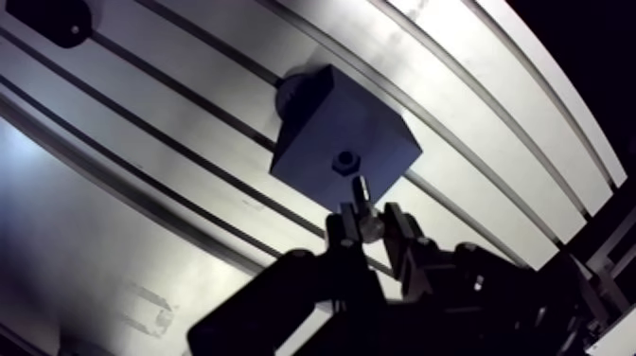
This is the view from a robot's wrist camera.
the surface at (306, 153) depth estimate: 0.24 m
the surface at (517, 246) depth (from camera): 0.36 m
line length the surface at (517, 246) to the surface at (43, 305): 0.67 m
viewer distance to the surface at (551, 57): 0.26 m
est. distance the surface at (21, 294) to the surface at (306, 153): 0.53 m
